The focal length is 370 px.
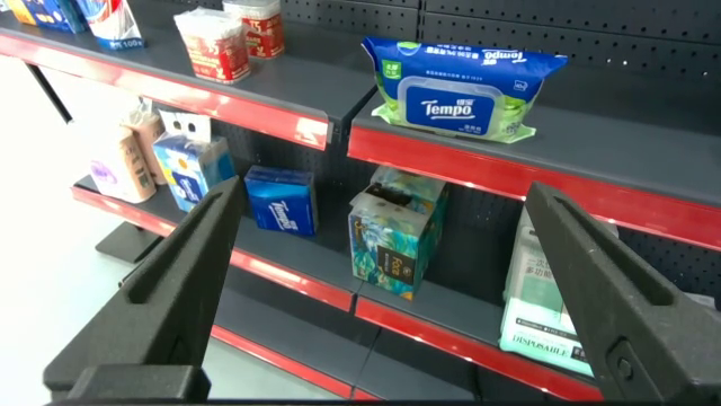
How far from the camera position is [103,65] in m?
0.559

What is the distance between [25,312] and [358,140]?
1.224m

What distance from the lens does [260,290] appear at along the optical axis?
1.027 meters

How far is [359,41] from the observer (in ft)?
2.053

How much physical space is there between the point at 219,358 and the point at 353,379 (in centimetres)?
39.8

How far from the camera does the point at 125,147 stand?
0.758 metres

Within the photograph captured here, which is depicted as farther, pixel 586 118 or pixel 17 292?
pixel 17 292

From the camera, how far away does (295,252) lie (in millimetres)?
748

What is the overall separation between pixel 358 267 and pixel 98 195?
0.645 m

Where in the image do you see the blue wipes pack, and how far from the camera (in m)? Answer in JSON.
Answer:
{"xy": [462, 84], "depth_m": 0.364}

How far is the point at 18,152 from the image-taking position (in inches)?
55.52

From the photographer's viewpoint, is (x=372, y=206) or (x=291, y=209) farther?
(x=291, y=209)

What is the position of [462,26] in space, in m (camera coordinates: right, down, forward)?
(0.161, -0.286, 0.578)

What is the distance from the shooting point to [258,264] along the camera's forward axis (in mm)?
728

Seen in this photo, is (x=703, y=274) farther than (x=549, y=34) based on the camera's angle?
Yes

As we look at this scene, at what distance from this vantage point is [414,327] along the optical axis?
0.651 metres

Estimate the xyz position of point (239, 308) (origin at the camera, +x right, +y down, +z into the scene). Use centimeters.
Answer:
(-32.0, 26.4, 98.2)

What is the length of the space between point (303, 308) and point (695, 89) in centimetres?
89.2
